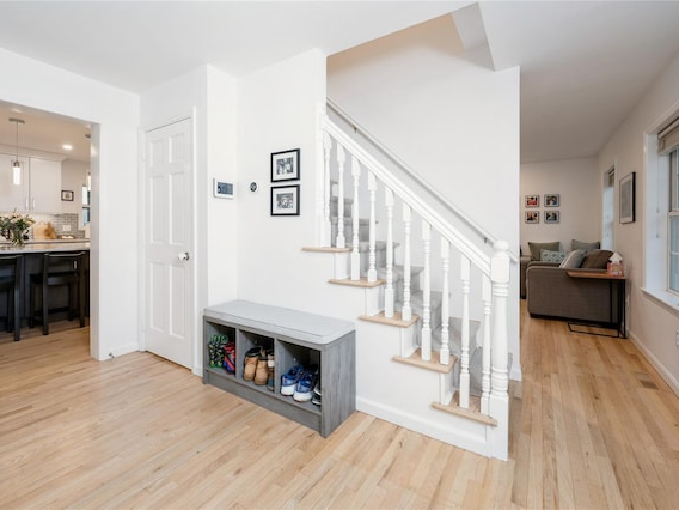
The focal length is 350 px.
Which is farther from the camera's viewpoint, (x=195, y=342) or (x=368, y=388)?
(x=195, y=342)

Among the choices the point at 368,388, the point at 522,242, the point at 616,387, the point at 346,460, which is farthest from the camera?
the point at 522,242

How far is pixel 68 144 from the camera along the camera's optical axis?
18.6ft

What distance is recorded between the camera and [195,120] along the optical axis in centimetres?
267

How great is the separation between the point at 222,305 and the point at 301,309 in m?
0.64

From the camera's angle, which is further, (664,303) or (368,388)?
(664,303)

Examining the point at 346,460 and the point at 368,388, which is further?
the point at 368,388

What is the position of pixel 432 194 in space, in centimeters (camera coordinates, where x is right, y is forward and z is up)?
(76, 291, 50)

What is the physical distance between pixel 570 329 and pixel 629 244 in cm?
110

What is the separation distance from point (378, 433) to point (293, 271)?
1175mm

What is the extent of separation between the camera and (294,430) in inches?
77.5

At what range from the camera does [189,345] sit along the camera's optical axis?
2.76m

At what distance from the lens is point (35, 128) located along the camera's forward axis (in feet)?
15.8

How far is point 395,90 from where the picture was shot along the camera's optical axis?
125 inches

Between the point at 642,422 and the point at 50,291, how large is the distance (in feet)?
17.7

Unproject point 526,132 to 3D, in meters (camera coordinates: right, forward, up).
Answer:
(2.47, 4.70, 1.62)

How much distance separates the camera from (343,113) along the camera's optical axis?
3189 mm

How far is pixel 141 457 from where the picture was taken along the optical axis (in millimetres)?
1694

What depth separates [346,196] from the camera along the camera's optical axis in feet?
11.2

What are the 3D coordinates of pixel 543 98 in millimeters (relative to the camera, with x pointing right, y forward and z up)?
(1970, 3437, 1512)

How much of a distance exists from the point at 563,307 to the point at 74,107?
5467mm

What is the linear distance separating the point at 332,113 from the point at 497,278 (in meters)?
2.50

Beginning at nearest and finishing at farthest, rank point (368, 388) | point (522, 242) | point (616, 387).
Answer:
point (368, 388) < point (616, 387) < point (522, 242)
